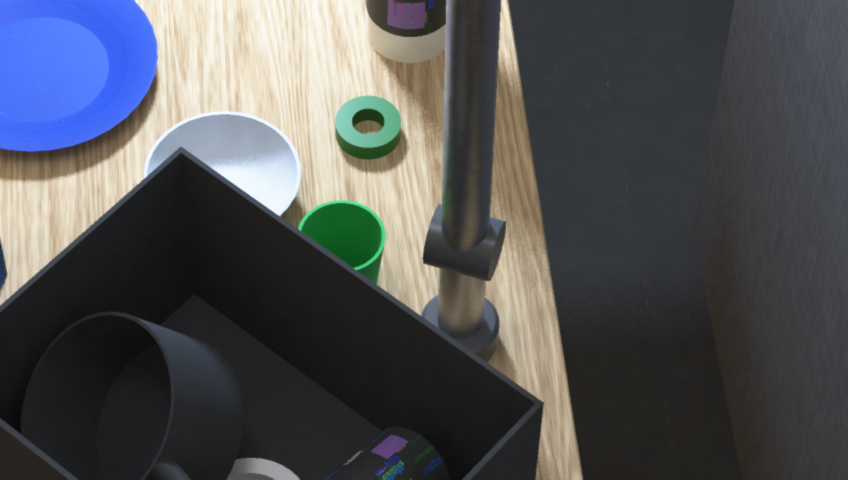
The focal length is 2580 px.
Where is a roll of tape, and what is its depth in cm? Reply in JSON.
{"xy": [368, 142], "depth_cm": 248.6}
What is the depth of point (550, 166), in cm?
355.4
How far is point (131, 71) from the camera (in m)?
2.539
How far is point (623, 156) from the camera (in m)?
3.566
